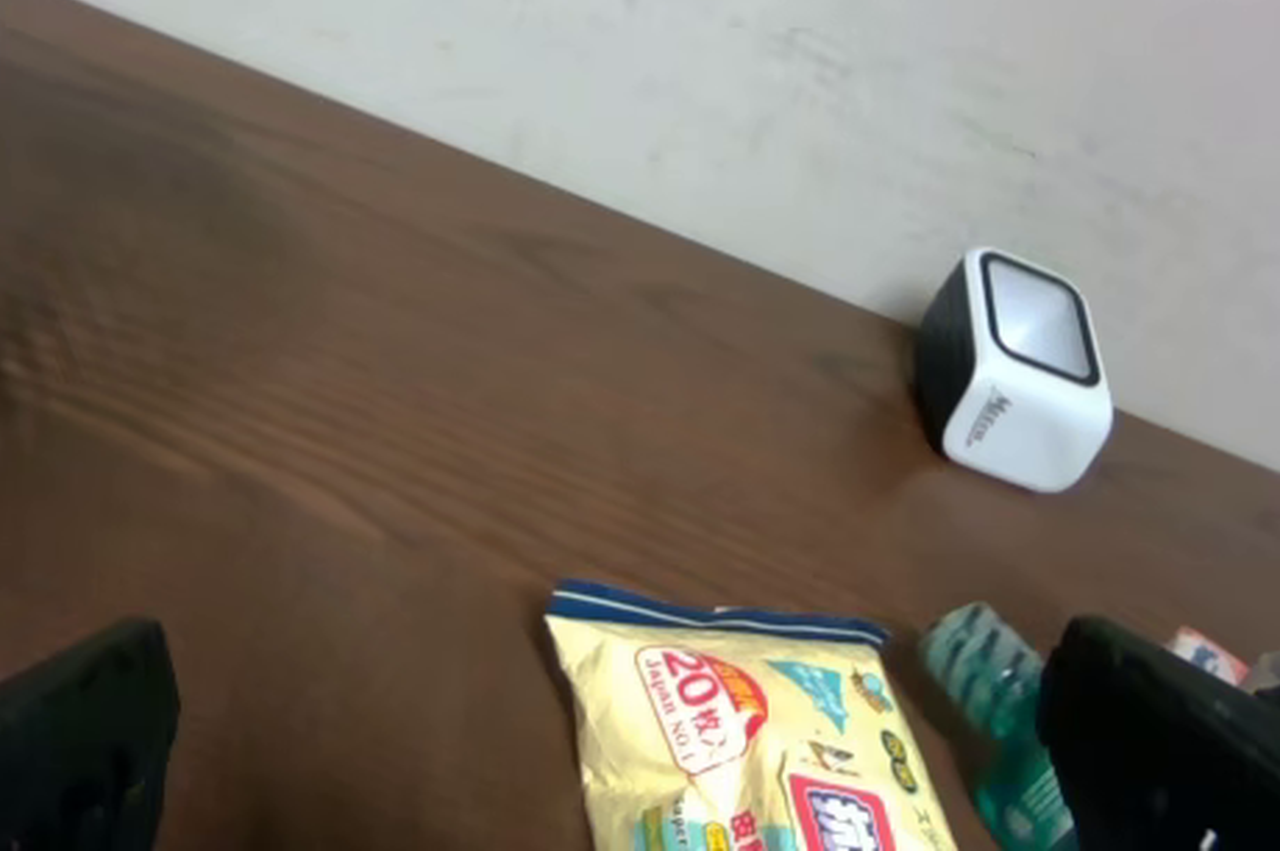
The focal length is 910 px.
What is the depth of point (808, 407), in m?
0.494
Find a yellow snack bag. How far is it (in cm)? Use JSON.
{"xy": [747, 752], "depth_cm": 25.5}
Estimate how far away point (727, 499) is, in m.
0.405
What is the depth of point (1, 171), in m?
0.401
